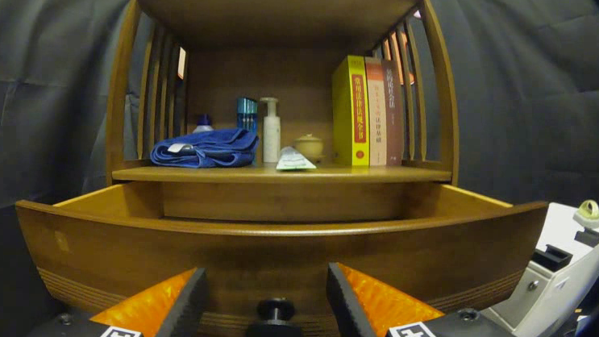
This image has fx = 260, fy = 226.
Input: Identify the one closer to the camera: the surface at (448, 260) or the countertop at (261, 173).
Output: The surface at (448, 260) sits closer.
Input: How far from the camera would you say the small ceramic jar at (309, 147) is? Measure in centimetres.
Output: Looks like 63.5 centimetres.
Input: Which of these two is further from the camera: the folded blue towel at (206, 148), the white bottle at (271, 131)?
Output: The white bottle, it's more distant.
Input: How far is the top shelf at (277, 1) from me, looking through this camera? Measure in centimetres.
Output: About 42.7 centimetres.
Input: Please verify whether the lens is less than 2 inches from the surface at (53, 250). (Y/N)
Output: N
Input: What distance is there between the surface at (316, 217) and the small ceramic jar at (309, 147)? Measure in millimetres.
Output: Just about 213 millimetres.
